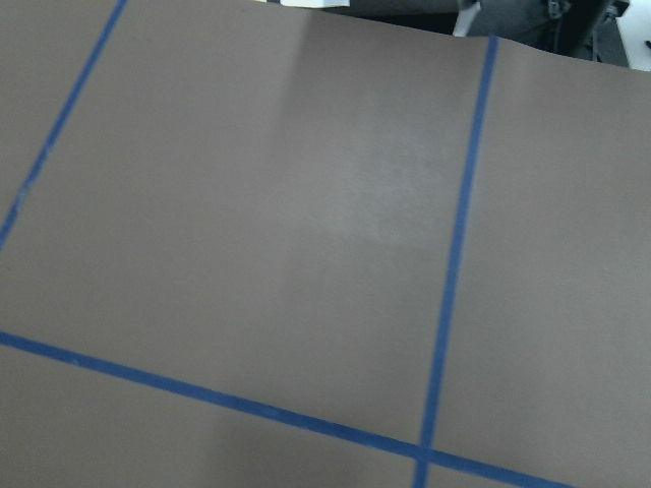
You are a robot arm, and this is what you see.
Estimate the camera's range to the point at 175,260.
about 41.5 cm
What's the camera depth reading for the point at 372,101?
about 46.4 cm
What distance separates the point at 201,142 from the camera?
about 45.6 cm
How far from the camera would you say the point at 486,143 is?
about 44.5 cm
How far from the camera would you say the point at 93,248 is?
about 42.2 cm
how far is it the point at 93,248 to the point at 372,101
about 29.7 cm
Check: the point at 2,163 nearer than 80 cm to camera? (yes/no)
yes
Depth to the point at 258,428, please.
about 36.7 cm
